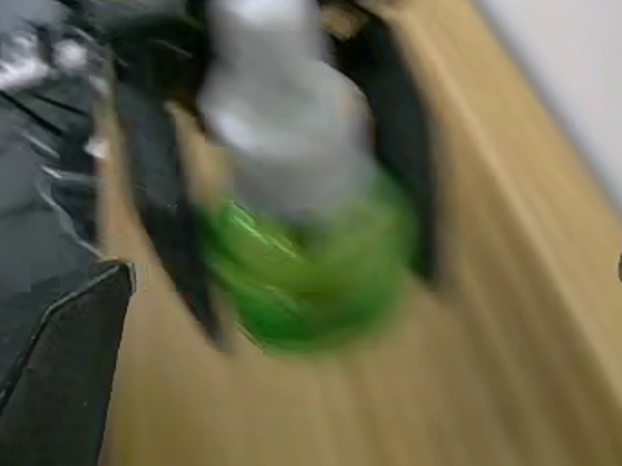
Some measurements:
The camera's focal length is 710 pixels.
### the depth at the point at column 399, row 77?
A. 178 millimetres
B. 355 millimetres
A.

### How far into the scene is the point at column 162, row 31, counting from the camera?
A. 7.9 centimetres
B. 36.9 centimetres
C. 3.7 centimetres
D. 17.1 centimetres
D.

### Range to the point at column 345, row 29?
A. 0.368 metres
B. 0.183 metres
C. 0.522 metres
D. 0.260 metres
B.

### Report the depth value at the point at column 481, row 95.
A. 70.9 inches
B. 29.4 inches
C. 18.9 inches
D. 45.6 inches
C.

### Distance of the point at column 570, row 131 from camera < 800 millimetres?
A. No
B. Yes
B.

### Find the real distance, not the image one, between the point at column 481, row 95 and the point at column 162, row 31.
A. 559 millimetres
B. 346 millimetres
B.

